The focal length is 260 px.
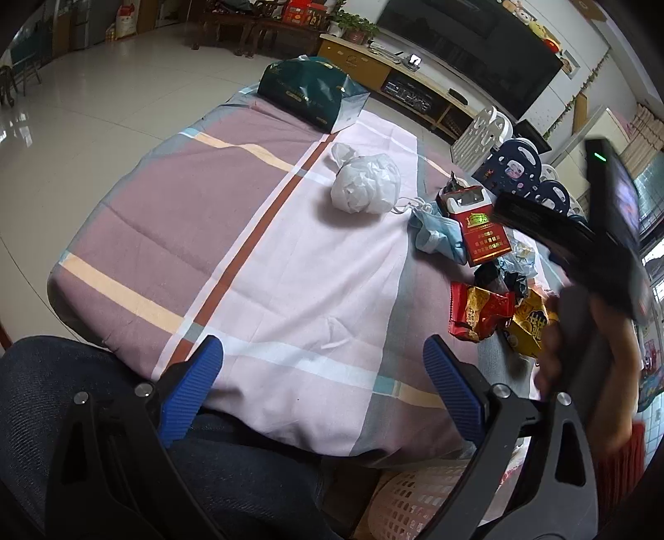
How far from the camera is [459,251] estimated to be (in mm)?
256

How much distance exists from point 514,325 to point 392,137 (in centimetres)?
37.0

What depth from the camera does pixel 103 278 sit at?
14.5 centimetres

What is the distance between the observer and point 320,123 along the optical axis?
335 mm

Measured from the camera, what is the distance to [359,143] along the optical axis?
355 mm

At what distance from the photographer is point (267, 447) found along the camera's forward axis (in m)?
0.151

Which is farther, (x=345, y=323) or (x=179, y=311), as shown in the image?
(x=345, y=323)

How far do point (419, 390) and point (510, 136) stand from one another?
1.637 m

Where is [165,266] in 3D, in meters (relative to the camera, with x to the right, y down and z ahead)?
(-0.121, 0.000, 0.172)

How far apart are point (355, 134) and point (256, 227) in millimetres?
257

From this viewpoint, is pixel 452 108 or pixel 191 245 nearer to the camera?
pixel 191 245

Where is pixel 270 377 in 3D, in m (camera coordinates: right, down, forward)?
(-0.035, 0.074, 0.157)

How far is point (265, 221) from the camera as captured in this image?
0.738ft

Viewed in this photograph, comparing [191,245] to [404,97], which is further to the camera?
[404,97]

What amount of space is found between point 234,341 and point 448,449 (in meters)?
0.214

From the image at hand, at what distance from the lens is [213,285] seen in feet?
0.590

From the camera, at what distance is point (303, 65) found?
0.988 feet

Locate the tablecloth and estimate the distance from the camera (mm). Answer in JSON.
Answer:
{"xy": [290, 265], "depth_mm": 211}
